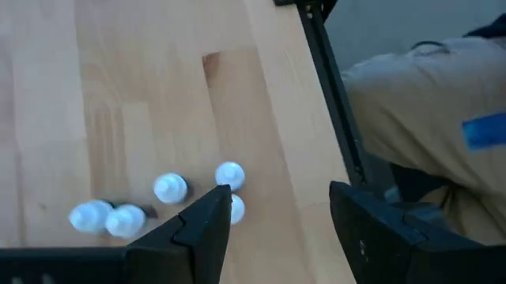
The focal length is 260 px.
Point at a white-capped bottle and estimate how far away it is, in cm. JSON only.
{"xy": [88, 215], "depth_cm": 13.5}
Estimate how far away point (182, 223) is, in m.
0.070
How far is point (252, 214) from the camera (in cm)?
18.4
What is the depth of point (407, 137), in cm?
47.3
